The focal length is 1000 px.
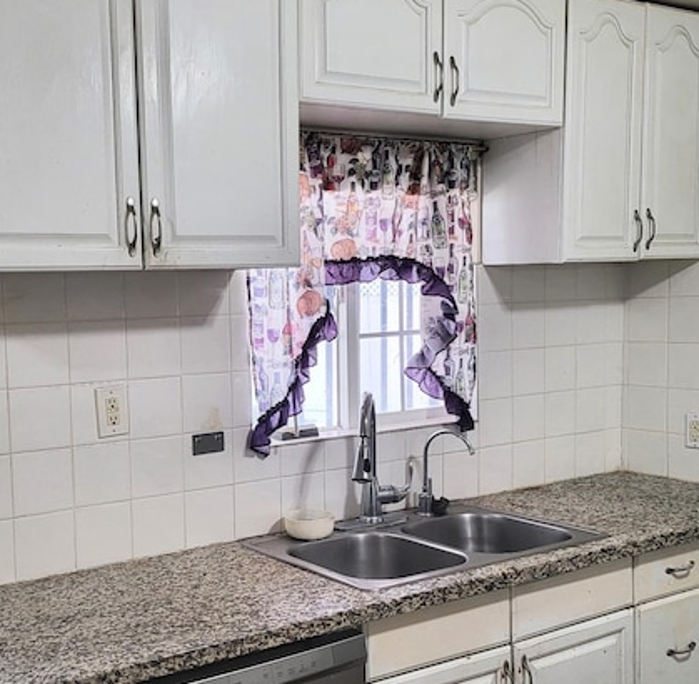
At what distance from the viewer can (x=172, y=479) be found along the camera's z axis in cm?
246

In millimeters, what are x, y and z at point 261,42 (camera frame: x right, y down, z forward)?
(-194, -653, 2223)

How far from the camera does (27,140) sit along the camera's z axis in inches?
76.4

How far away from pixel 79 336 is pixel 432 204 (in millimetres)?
1114

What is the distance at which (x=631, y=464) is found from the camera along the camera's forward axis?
3.43 meters

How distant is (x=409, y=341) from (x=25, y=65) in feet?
4.66

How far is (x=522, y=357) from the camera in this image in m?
3.18

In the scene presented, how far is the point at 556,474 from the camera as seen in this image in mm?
3283

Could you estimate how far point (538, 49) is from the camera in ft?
8.91

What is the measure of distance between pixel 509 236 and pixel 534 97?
0.43 m

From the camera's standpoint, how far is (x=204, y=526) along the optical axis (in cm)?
252

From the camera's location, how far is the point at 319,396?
2.82 metres

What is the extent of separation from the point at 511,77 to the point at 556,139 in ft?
0.82

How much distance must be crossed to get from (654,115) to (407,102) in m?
0.93

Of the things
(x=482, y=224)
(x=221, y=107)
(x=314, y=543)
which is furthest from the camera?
(x=482, y=224)

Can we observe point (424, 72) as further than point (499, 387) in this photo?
No

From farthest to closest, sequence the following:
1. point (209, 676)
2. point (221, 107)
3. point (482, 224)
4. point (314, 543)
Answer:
1. point (482, 224)
2. point (314, 543)
3. point (221, 107)
4. point (209, 676)

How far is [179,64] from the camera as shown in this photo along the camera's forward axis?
2.11 meters

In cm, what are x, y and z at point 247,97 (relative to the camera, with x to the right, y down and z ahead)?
(-22, -53, 221)

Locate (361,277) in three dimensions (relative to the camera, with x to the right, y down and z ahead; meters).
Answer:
(0.03, -0.18, 2.78)

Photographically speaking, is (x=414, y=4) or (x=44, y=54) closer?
(x=44, y=54)

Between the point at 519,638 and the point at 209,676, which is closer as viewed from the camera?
the point at 209,676

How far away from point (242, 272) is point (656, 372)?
154cm
